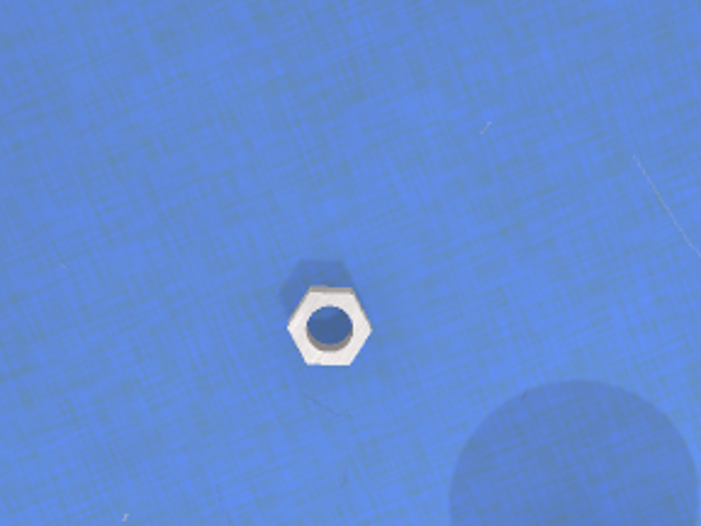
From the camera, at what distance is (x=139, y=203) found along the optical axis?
0.450 m

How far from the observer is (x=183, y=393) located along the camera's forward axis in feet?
1.509

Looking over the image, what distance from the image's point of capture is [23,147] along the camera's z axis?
17.56 inches

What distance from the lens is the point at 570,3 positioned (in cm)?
44.2

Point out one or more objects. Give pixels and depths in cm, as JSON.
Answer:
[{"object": "nut", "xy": [339, 349], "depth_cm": 44.6}]

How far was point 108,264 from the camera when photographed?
1.485ft

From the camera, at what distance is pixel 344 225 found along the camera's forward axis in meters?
0.452

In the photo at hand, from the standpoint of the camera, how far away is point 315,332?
0.457 metres
